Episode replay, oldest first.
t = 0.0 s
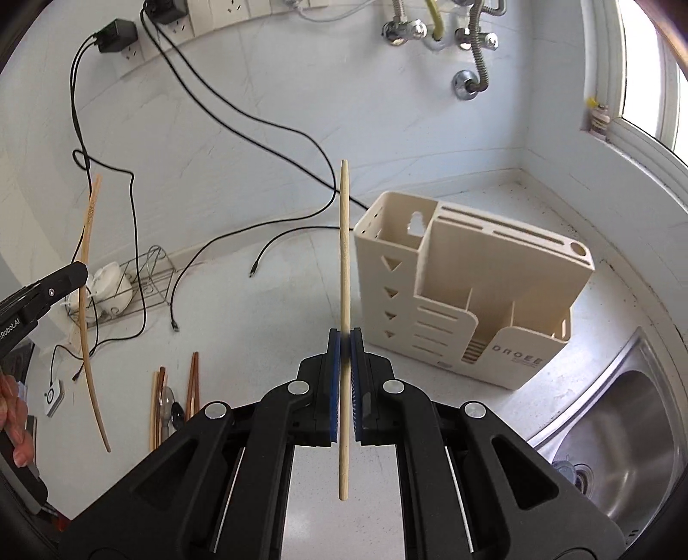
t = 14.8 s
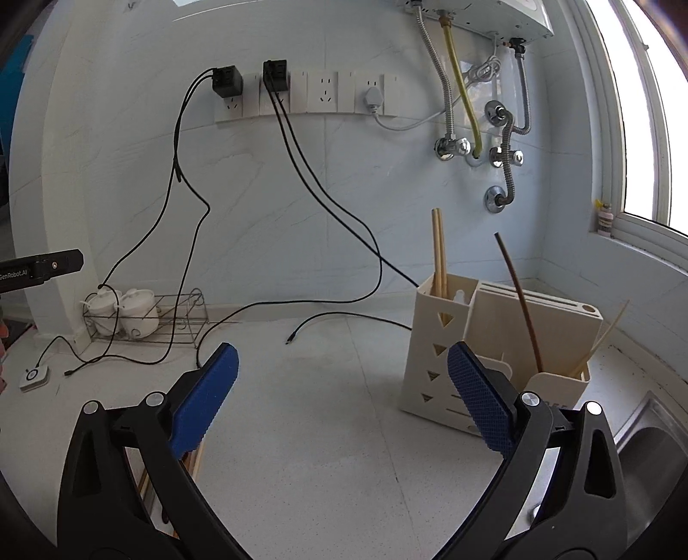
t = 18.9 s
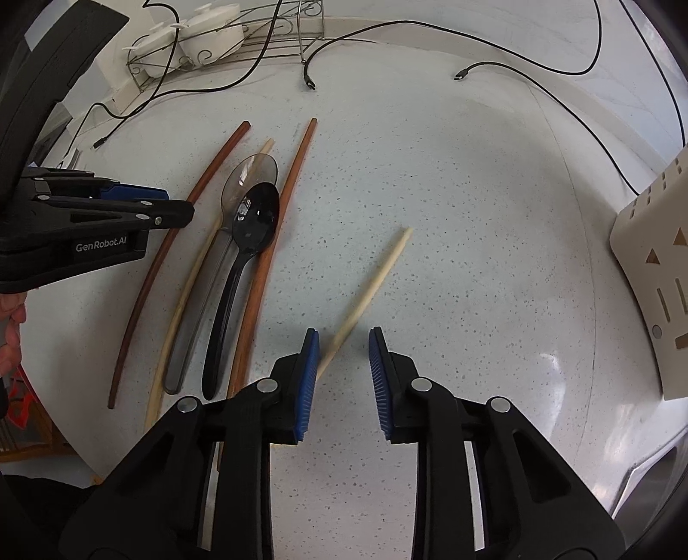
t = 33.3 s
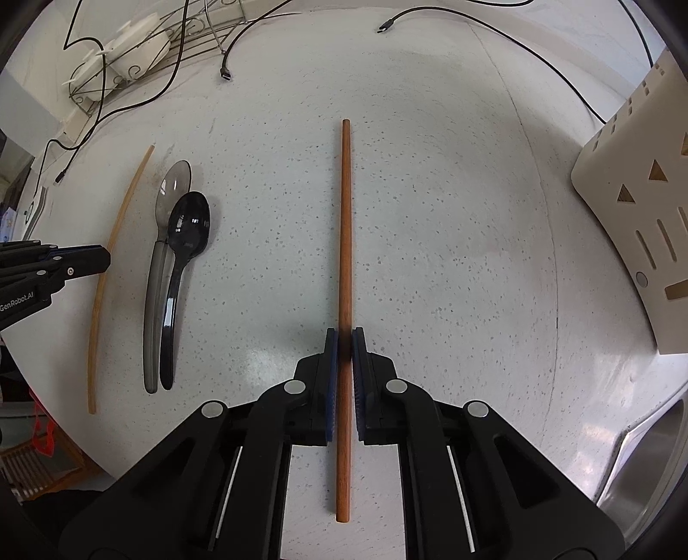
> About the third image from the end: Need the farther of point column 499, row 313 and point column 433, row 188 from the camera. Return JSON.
{"estimate": "point column 433, row 188"}
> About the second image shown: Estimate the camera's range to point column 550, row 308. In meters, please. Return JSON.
{"estimate_m": 0.204}
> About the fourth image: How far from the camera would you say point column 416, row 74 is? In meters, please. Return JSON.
{"estimate_m": 0.171}
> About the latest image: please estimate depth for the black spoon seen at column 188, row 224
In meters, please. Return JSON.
{"estimate_m": 0.141}
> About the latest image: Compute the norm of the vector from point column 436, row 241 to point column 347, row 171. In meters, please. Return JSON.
{"estimate_m": 0.067}
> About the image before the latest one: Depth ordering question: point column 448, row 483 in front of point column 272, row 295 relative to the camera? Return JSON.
{"estimate": true}
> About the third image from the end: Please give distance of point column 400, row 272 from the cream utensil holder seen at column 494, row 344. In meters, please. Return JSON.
{"estimate_m": 0.314}
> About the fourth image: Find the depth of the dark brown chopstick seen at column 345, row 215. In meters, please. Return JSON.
{"estimate_m": 0.145}
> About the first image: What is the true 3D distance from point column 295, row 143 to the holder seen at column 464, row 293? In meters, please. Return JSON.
{"estimate_m": 0.347}
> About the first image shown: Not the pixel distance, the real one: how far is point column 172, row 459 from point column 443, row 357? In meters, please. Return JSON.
{"estimate_m": 0.269}
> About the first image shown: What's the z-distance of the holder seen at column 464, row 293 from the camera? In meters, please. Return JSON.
{"estimate_m": 0.241}
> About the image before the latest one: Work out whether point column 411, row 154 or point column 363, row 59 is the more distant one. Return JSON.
{"estimate": "point column 363, row 59"}
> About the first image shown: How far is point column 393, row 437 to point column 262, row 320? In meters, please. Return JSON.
{"estimate_m": 0.333}
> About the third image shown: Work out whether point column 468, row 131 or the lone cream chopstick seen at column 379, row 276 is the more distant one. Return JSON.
{"estimate": "point column 468, row 131"}
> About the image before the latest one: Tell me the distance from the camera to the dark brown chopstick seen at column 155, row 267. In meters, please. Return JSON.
{"estimate_m": 0.150}
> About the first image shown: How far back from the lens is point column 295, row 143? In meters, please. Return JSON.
{"estimate_m": 0.400}
